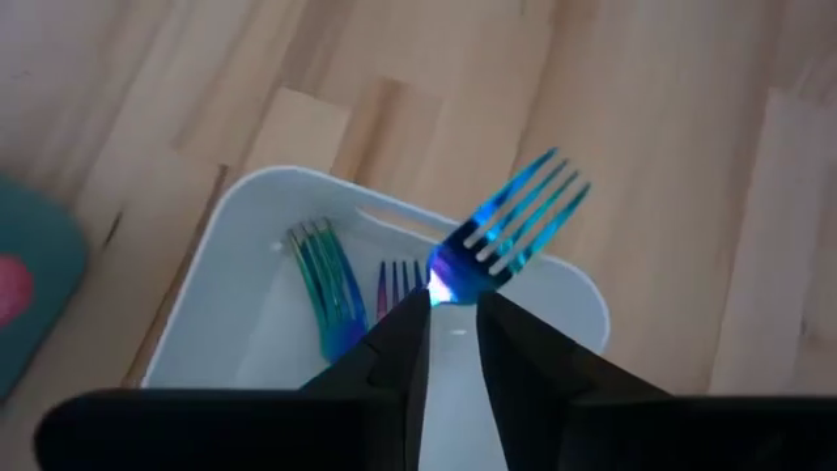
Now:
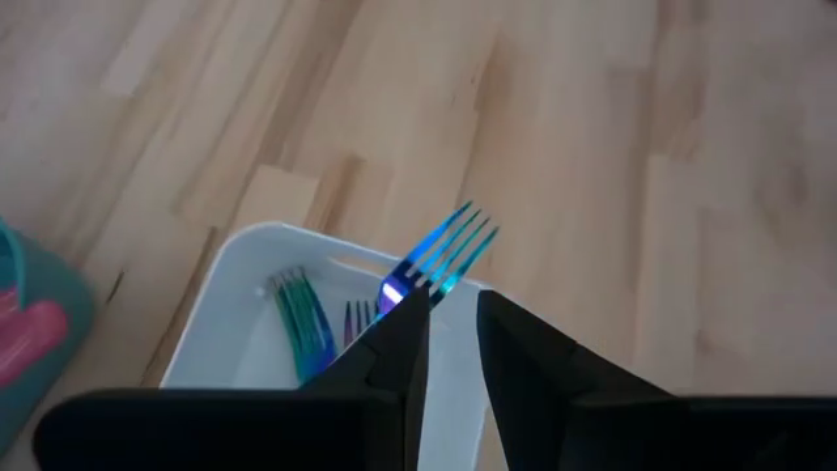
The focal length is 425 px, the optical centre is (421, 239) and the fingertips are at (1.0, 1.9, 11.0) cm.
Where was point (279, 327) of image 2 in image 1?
[300, 287]
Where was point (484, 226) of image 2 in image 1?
[570, 186]
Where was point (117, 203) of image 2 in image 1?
[108, 134]
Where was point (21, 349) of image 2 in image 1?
out of view
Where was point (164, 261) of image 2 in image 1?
[167, 201]
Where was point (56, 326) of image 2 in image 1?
[21, 284]
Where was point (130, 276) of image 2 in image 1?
[128, 218]
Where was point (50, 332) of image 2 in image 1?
[13, 292]
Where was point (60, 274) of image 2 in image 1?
[47, 213]
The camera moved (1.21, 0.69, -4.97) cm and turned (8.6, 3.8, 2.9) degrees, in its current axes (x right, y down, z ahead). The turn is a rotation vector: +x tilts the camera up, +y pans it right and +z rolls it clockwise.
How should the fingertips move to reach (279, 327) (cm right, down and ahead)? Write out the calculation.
Same point in image 1: (300, 287)
Lens distortion: small
With the camera's turn undone = (300, 287) rotated by (-8.6, -3.8, -2.9) degrees = (269, 362)
Disparity in y = 362 - 327 = 35 px
Pixels from centre = 362 - 239 = 123 px
Depth = (focal length * move down - pixels from centre * move ahead) / disparity = (425 * 0.69 - 123 * (-4.97)) / 35 = (293.25 - (-611.31)) / 35 = 904.56 / 35 = 25.8 cm
Right of the camera = (x - centre x) * depth / focal length = (279 - 421) * 25.8 / 425 = -8.6 cm
Down from the camera = (y - centre y) * depth / focal length = (327 - 239) * 25.8 / 425 = 5.3 cm
From the fingertips = (right, down, depth) - fingertips = (-8.6, 5.3, 25.8) - (1.0, 1.9, 11.0) = (-9.6, 3.4, 14.8) cm
Between the fingers? no
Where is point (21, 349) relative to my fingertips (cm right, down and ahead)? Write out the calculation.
Same point in image 1: out of view, so can't triangulate
Estimated depth: about 17.2 cm
Right of the camera: about -16.4 cm
Down from the camera: about 4.5 cm
From the fingertips = (right, down, depth) - fingertips = (-16.4, 4.5, 17.2) - (1.0, 1.9, 11.0) = (-17.4, 2.6, 6.2) cm
Between the fingers? no
